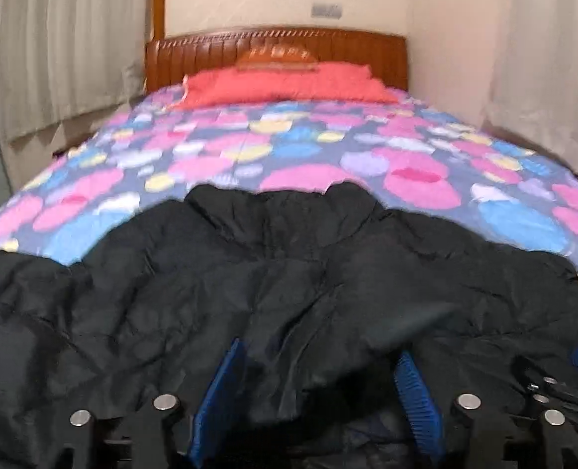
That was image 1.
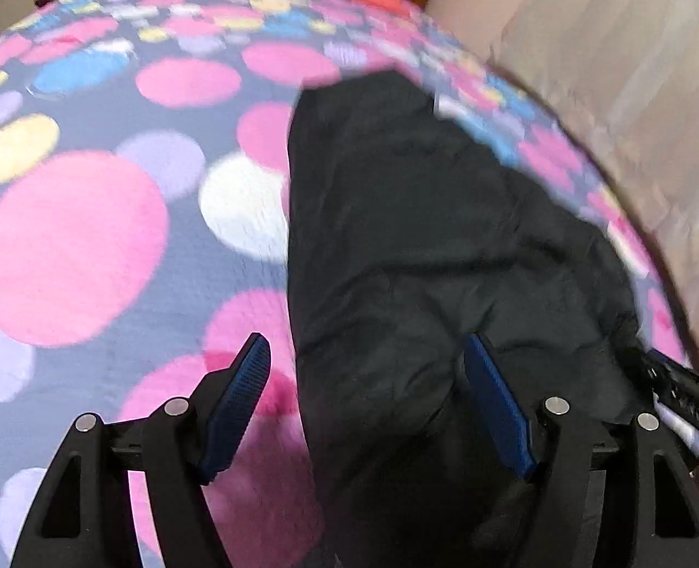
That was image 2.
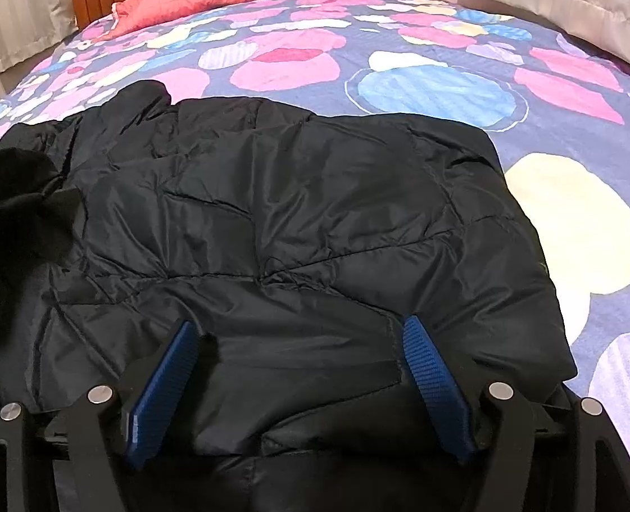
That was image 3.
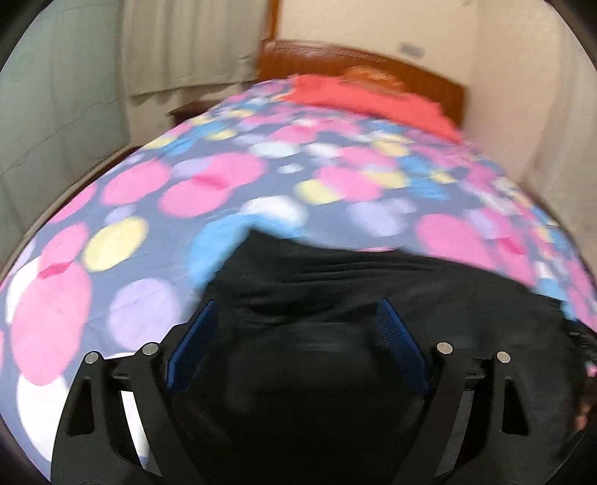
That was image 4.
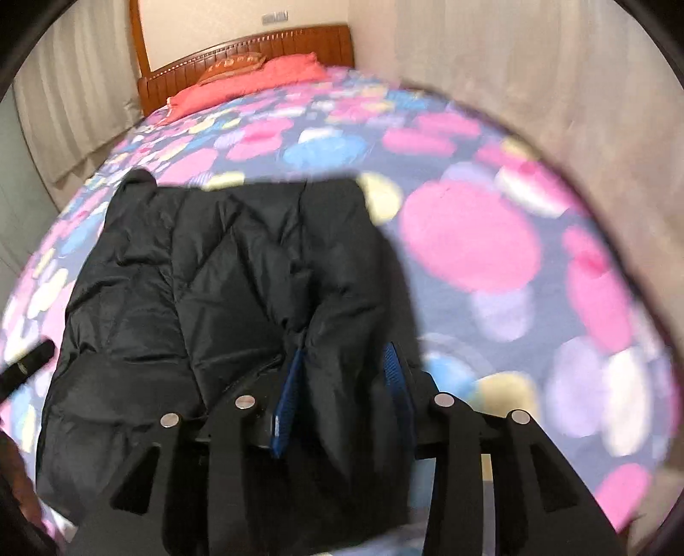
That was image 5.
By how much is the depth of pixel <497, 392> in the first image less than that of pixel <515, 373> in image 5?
1.4 inches

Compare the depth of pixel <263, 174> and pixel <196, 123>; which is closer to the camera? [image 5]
pixel <263, 174>

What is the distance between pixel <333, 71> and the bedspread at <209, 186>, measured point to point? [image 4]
55.0 inches

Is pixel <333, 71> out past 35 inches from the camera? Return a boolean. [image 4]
true

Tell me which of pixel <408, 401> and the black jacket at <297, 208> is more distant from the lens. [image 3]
the black jacket at <297, 208>

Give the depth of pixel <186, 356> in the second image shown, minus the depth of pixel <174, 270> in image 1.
-2.6 inches

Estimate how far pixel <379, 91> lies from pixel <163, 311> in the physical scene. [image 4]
50.2 inches

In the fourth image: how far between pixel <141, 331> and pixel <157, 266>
3.3 inches

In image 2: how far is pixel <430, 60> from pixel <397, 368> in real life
32.8 inches

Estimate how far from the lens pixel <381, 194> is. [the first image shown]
16.6 inches

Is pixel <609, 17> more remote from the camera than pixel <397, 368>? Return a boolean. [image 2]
true

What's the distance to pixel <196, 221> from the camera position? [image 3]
5.9 inches

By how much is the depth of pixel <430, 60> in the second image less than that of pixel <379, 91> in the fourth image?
10.4 inches

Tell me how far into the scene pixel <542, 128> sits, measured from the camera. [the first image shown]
24.9 inches

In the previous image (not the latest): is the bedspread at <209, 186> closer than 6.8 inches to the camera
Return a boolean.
false

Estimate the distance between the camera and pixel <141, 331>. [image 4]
6.8 inches

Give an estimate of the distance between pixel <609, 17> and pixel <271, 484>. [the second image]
43.2 inches

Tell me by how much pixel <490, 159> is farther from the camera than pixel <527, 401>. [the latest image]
8.5 inches

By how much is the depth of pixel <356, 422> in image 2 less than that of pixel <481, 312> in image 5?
3.4 inches

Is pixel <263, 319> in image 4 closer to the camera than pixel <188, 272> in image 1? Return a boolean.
true

